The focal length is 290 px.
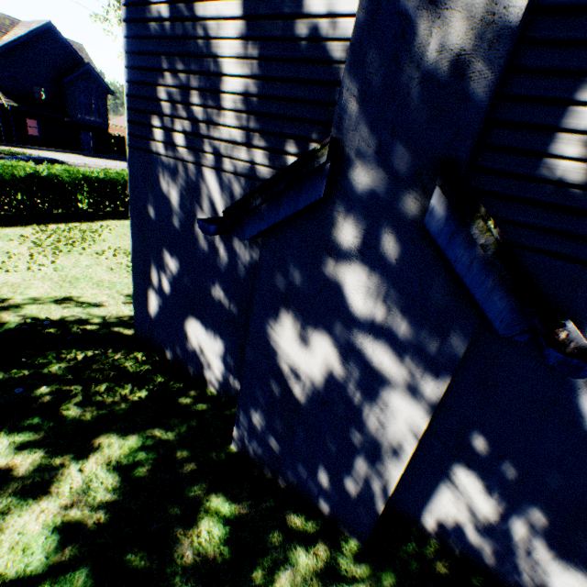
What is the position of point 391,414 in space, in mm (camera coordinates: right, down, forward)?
(904, 1116, 2717)

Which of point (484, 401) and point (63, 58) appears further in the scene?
point (63, 58)

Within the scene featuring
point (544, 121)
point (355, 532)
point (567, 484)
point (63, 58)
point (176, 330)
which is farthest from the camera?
point (63, 58)

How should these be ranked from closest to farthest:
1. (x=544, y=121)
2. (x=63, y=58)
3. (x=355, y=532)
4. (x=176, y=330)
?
(x=544, y=121)
(x=355, y=532)
(x=176, y=330)
(x=63, y=58)

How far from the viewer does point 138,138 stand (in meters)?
4.33

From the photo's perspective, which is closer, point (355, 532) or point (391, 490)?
point (391, 490)

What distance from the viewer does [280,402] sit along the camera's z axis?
3422mm

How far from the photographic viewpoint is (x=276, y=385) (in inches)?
133

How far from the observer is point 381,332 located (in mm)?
2553

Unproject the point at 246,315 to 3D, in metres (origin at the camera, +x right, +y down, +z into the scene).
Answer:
(-0.67, 0.31, 4.16)

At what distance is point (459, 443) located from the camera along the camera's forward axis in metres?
3.08

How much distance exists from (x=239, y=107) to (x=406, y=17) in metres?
2.00

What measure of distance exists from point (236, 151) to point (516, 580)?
225 inches

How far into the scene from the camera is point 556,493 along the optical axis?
8.97 feet

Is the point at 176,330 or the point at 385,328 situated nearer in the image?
the point at 385,328

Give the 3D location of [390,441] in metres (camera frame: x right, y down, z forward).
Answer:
(0.92, 1.41, 2.80)

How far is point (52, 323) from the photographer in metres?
5.81

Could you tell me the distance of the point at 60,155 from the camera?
92.6 ft

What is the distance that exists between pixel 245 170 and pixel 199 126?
0.89 meters

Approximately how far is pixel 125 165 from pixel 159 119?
3280 cm

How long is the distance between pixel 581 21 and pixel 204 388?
5759 mm

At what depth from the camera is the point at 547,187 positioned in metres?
2.21

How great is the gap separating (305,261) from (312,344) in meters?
0.84
